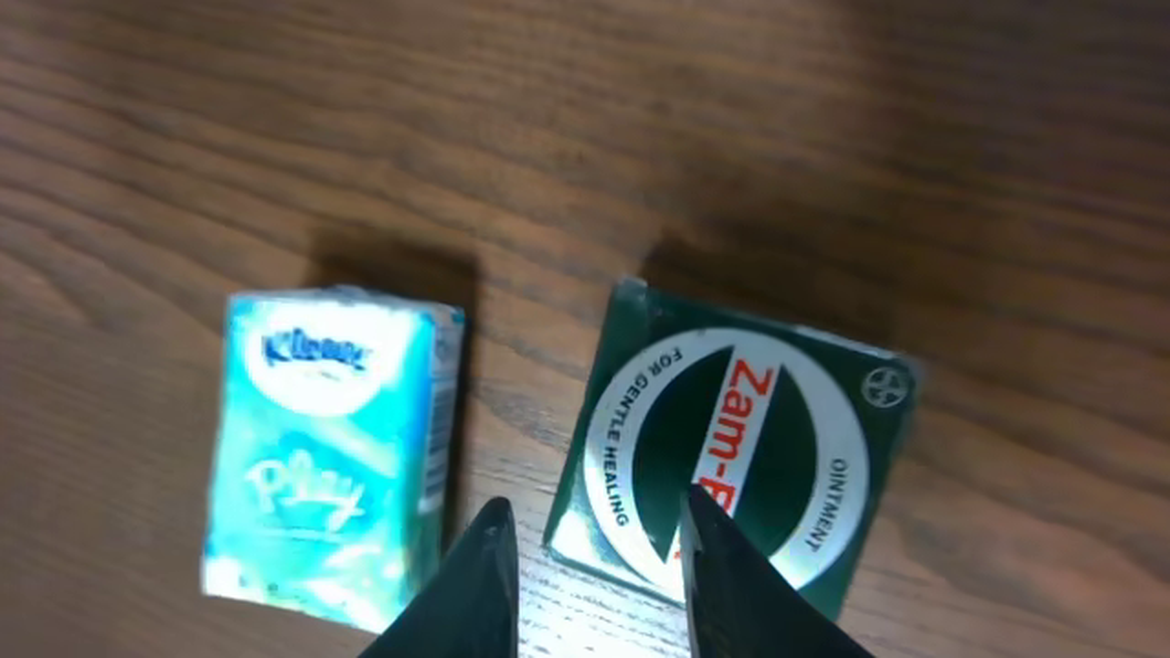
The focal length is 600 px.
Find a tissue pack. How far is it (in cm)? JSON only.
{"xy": [329, 448], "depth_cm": 13.5}
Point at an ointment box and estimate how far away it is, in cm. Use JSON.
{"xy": [787, 421], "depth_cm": 11.9}
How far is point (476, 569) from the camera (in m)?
0.07
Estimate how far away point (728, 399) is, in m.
0.12
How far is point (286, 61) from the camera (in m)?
0.17
